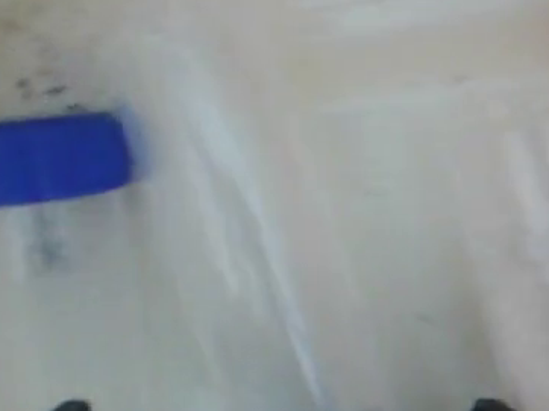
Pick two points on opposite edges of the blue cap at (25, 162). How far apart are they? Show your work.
Actual size ~ 1.3 cm
Opposite edges: (21, 120), (29, 203)
Size in the image = sqrt((29 - 21)**2 + (203 - 120)**2) = 83 px
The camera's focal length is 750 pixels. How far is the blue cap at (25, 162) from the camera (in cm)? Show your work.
Distance = focal length * actual size / size in the image = 750 * 1.3 / 83 = 11.7 cm
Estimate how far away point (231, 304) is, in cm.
12.9
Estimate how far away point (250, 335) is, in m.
0.130
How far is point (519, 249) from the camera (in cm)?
12.2
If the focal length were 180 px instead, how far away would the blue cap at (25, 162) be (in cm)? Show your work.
Distance = focal length * actual size / size in the image = 180 * 1.3 / 83 = 2.8 cm
